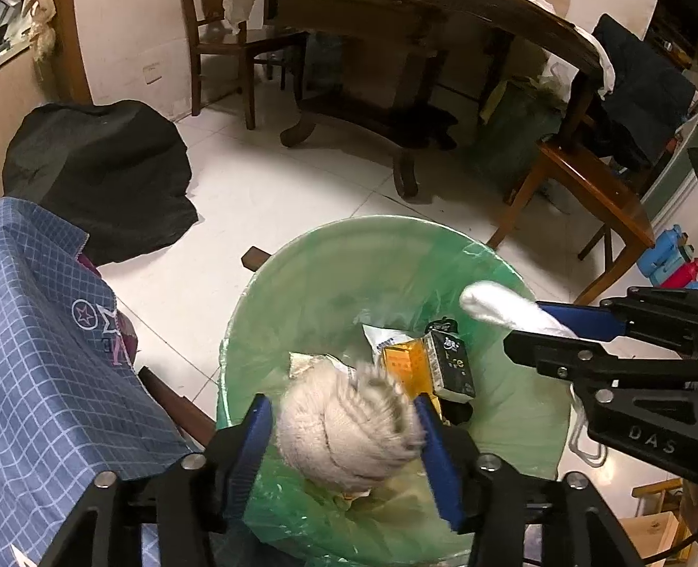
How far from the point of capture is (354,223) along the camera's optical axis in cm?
24.9

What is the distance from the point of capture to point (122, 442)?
0.145 m

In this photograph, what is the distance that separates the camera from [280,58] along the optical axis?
135.7 centimetres

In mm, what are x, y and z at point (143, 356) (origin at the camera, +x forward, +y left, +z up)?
(635, 496, -164)

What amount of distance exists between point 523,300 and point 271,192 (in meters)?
0.975

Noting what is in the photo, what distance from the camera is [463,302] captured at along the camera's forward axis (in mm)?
166

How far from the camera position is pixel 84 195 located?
2.212 feet

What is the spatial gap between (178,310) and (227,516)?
0.781 metres

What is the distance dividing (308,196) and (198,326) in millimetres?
543

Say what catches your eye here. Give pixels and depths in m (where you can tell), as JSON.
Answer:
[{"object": "black packet", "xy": [452, 365], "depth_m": 0.271}, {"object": "black bag", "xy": [96, 174], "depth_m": 0.707}, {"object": "blue checked cloth", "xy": [18, 354]}, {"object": "wooden table", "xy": [426, 29]}, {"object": "beige knitted ball", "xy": [343, 432]}, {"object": "orange carton", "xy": [400, 365], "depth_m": 0.293}]

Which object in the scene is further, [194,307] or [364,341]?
[194,307]

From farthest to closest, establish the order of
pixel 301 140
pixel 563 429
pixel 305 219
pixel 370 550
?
pixel 301 140 → pixel 305 219 → pixel 563 429 → pixel 370 550

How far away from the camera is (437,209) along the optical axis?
1055 millimetres

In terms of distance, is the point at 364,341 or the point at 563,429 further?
the point at 364,341

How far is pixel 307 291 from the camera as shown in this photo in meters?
0.266

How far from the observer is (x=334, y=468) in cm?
8.5

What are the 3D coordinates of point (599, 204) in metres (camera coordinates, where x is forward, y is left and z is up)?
(0.609, -0.638, 0.226)

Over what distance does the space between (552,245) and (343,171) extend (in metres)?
0.859
